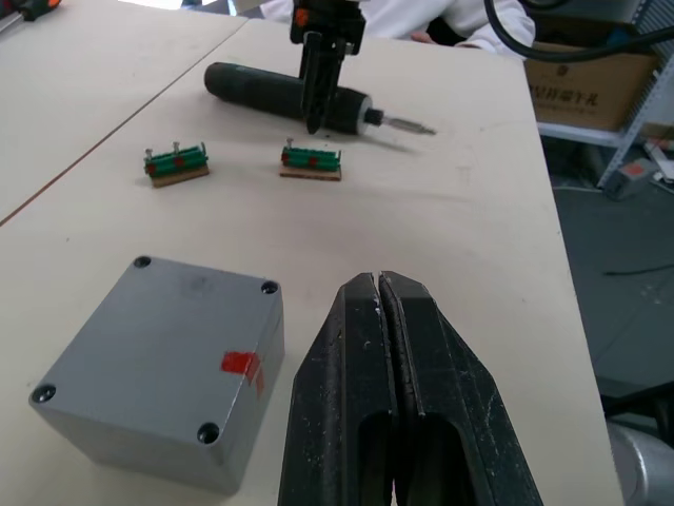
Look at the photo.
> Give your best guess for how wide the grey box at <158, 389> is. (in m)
It's about 0.084 m across.
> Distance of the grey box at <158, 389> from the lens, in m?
About 0.149 m from the camera.
